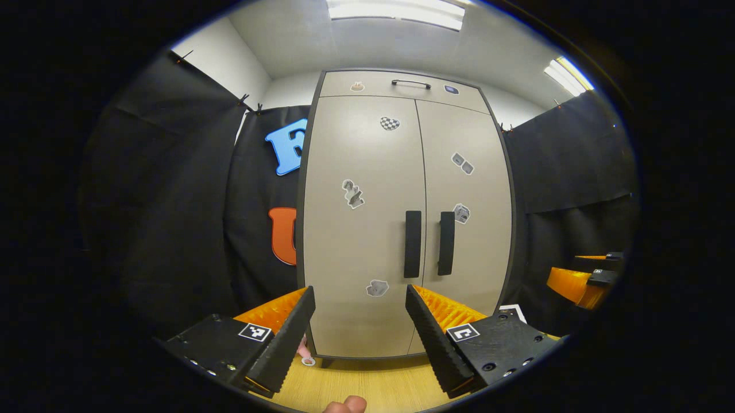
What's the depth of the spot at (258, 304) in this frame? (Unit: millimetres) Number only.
688

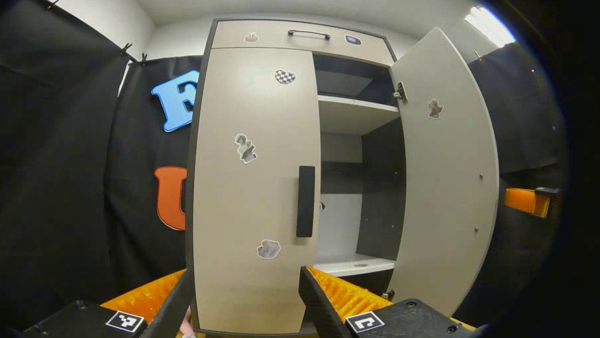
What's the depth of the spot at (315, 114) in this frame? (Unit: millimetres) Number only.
411

